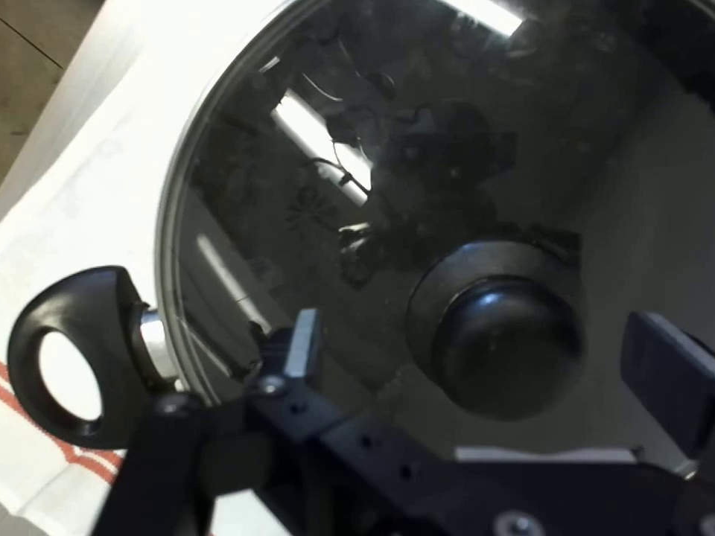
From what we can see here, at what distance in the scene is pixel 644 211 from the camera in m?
0.186

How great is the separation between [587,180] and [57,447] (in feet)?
1.266

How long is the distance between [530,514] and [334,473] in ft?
0.105

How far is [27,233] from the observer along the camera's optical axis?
1.090 feet

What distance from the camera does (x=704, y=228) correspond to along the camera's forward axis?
186 mm

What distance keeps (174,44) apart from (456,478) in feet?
0.918

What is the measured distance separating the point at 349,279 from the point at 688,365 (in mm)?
107

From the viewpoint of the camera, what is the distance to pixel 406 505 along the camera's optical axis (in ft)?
0.257

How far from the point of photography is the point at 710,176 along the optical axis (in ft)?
0.597

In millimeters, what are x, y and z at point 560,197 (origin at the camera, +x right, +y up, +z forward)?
(69, 24, 185)

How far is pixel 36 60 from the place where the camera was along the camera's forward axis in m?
1.231

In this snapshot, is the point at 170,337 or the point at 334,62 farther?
the point at 170,337

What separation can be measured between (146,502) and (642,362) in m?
0.128

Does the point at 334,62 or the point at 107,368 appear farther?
the point at 107,368

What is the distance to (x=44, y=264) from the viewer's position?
1.112 ft

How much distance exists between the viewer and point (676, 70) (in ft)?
0.569

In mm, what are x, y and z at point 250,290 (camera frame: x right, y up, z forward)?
(-40, -8, 204)

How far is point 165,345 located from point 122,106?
146 millimetres

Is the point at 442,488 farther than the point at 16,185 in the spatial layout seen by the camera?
No

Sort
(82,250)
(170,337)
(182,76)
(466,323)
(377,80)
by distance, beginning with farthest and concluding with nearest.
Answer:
(82,250) > (182,76) > (170,337) > (377,80) > (466,323)

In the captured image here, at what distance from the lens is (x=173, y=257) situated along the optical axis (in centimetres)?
20.6

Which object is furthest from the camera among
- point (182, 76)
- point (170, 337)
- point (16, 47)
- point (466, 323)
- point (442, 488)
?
point (16, 47)

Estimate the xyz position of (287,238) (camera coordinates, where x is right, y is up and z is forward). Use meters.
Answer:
(-0.025, 0.011, 0.196)
